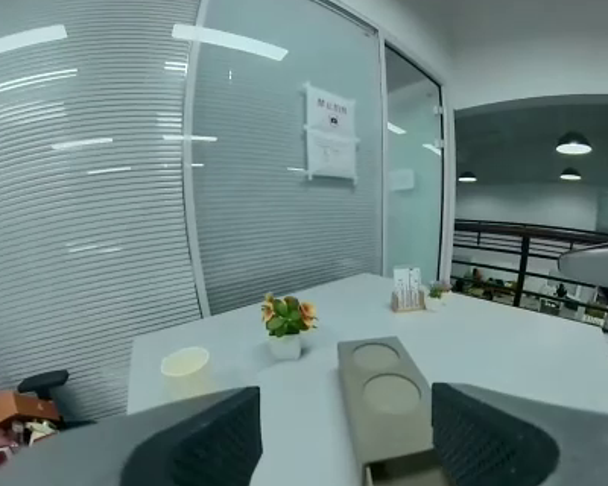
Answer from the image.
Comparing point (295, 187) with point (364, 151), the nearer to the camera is point (295, 187).
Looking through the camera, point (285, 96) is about 1.000 meters away.
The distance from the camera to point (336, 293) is 0.845 meters.
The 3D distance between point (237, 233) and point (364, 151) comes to 0.838 meters.
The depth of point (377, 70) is 1.269 meters.
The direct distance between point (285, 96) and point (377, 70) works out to 0.737 meters.
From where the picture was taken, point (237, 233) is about 0.957 meters away.
